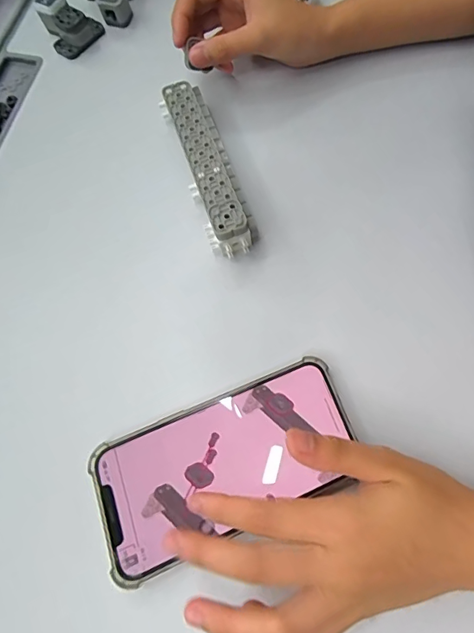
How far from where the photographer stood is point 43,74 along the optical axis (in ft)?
1.284

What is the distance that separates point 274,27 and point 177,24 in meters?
0.077

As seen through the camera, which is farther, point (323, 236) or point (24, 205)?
point (24, 205)

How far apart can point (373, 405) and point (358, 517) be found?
88 millimetres

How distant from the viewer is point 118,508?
284mm

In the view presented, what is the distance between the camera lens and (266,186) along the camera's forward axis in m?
0.340

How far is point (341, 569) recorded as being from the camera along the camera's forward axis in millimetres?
224

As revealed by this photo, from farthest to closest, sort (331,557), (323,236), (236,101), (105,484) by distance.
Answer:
1. (236,101)
2. (323,236)
3. (105,484)
4. (331,557)

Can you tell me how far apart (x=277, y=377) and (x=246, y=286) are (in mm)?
75

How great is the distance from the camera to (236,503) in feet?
0.801

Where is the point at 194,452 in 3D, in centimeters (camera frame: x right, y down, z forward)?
(-2.5, 8.5, 28.7)

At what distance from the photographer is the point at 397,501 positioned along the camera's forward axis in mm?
227

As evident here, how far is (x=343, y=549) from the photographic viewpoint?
22.3cm

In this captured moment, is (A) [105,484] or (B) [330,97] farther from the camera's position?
(B) [330,97]

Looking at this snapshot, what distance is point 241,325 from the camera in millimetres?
325

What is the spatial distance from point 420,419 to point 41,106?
0.416 m

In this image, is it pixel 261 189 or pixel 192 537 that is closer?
pixel 192 537

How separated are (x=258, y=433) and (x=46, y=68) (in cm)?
38.1

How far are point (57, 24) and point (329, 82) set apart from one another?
257mm

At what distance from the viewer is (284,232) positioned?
1.078ft

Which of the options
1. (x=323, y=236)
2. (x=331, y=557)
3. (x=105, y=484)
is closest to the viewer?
(x=331, y=557)

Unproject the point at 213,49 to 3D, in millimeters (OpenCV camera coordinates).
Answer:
(-18, -215, 315)

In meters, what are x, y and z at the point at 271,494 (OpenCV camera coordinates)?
(0.024, 0.109, 0.277)
